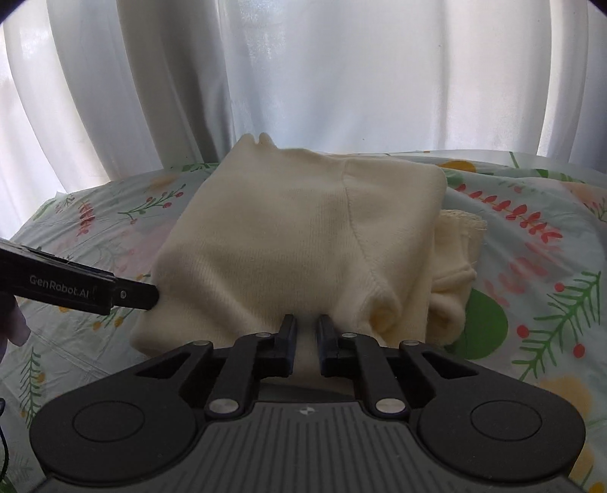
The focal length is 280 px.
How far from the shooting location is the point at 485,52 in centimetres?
25.7

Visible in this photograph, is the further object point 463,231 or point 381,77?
point 381,77

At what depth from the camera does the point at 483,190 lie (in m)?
0.262

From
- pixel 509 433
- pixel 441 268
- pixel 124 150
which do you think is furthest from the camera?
pixel 124 150

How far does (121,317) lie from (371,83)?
0.419 meters

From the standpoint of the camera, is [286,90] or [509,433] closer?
[509,433]

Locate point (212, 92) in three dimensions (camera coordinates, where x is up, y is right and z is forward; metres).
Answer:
(0.257, -0.149, 0.372)

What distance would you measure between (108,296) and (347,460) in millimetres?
163

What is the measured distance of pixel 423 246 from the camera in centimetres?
14.7

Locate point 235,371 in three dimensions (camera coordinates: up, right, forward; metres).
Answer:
(-0.031, -0.019, 0.070)

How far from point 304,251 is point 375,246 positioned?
1.50 inches

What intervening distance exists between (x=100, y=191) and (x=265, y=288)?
19.12 inches

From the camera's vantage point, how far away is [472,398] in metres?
0.053

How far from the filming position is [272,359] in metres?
0.087

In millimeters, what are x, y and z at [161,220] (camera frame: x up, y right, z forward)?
(45, -182, 318)

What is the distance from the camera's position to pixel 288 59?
0.333 meters

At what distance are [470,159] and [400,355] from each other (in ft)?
1.251

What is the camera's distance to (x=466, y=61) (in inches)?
11.03

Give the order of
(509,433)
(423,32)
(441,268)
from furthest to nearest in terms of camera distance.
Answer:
(423,32), (441,268), (509,433)

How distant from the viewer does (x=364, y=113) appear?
38.6 cm

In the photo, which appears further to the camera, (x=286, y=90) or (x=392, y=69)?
(x=286, y=90)

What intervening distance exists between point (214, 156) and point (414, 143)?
1.098ft

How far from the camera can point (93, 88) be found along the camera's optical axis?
33.3cm
